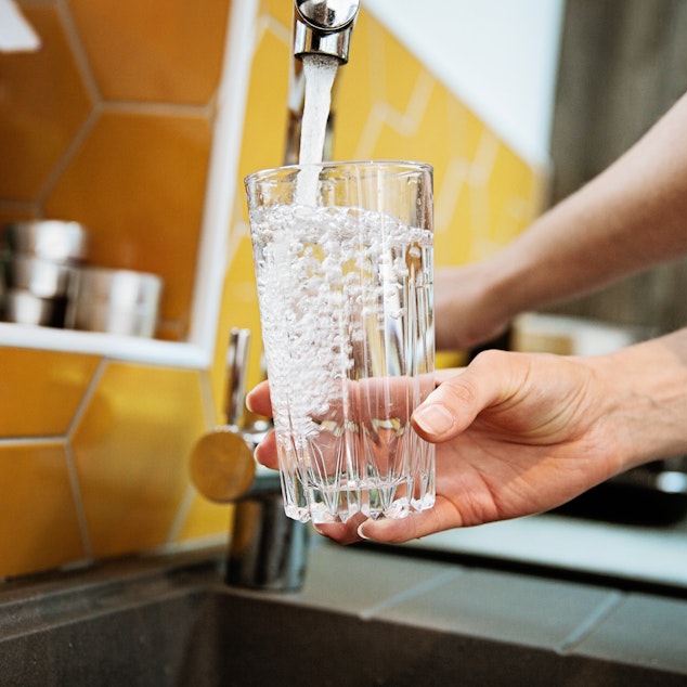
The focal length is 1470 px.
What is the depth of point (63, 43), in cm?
87.9
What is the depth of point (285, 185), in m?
0.616
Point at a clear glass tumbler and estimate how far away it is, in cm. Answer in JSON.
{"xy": [346, 331], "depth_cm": 61.6}
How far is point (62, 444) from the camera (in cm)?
78.8
